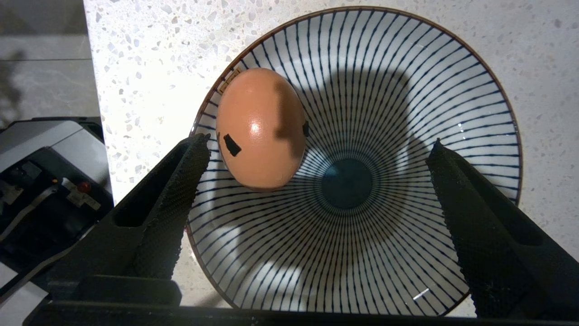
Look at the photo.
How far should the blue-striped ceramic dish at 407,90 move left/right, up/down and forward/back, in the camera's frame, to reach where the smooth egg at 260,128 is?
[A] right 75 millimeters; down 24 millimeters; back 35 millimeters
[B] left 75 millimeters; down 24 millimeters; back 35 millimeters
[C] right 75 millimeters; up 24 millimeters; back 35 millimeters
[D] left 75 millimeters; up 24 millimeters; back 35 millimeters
B
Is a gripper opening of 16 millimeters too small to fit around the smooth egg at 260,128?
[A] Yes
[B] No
A
